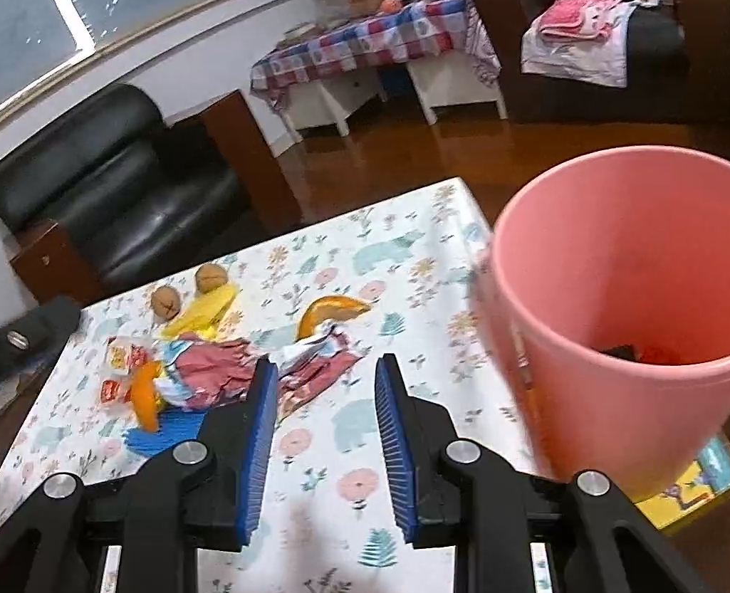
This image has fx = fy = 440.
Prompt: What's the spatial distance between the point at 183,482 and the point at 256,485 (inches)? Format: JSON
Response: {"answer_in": 0.7}

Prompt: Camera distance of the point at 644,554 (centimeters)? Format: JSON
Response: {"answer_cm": 5.3}

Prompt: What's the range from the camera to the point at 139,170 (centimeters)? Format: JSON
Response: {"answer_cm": 144.3}

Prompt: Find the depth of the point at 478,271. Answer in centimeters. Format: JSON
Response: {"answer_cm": 31.7}

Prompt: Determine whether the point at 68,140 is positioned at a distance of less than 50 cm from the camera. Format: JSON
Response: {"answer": false}

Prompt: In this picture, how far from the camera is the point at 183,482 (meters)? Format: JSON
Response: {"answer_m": 0.070}

